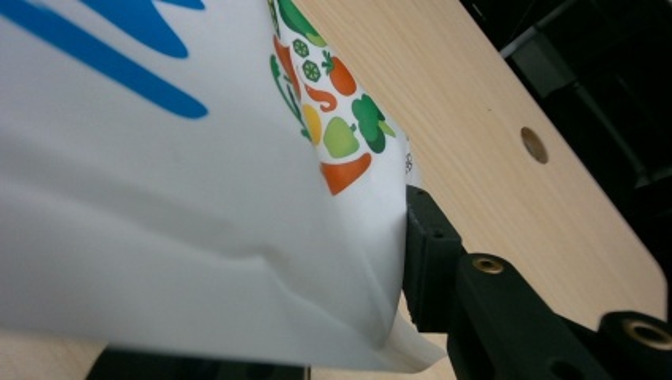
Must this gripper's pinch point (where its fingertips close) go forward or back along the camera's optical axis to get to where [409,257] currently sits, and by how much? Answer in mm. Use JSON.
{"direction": "back", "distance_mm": 29}

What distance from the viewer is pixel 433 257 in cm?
7.5

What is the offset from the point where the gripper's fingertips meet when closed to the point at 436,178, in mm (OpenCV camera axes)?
(73, -16, 167)

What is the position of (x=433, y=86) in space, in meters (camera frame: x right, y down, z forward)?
(0.096, -0.101, 0.336)

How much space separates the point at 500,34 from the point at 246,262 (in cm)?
190.1

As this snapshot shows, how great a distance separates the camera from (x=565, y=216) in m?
0.363

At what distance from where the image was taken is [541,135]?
1.365ft

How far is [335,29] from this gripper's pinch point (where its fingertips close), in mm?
230

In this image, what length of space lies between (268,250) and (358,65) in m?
0.250

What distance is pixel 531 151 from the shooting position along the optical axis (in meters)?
0.387

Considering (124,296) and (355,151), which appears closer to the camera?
(124,296)

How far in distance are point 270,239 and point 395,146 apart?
0.142ft

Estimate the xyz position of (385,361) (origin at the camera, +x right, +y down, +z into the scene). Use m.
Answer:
(0.013, 0.043, 0.086)

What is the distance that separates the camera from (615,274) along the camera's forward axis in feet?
1.208

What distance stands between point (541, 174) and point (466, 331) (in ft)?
1.201

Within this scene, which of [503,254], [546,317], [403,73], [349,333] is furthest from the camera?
[403,73]

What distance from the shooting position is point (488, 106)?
37.7 cm

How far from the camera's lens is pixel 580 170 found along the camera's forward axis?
1.428ft

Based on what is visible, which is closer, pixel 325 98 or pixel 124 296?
pixel 124 296

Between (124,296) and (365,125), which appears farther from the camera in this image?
(365,125)

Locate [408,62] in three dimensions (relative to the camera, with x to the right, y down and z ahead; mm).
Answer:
(70, -122, 329)

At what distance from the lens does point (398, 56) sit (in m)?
0.326

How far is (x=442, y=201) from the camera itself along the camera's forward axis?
0.888ft

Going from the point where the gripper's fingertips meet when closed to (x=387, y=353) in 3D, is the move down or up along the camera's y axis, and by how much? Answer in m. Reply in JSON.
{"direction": "down", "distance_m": 0.035}

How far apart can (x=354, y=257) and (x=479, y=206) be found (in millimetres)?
243

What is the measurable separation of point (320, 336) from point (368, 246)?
2.3 centimetres

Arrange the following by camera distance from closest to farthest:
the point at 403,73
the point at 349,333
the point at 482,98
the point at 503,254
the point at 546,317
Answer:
the point at 546,317, the point at 349,333, the point at 503,254, the point at 403,73, the point at 482,98
